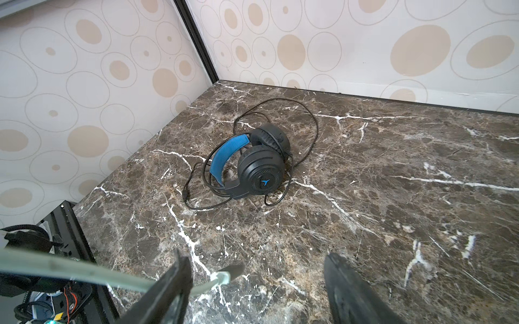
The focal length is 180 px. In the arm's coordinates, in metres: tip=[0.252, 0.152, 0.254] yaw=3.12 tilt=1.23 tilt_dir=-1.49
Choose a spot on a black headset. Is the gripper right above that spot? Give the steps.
Black headset: pixel (253, 165)
Going straight down, the gripper lands at: (302, 312)
Error right in the image ≈ -0.048 m
Error up in the image ≈ 0.198 m
Image right, in the arm's axes = (cos(yaw), sin(yaw)) = (cos(3.12), sin(3.12)) = (-1.000, 0.022)
Image up, in the arm's axes = (-sin(yaw), cos(yaw)) = (-0.022, -1.000)
Move = error right * image right + error up * image up = -0.048 * (-1.000, 0.022) + 0.198 * (-0.022, -1.000) = (0.044, -0.199) m
New position = tip + move = (0.252, 0.152) + (0.044, -0.199) = (0.296, -0.047) m
Length of the move = sqrt(0.044^2 + (-0.199)^2) = 0.204 m
Lined up (within 0.02 m)? 0.204 >= 0.02, so no
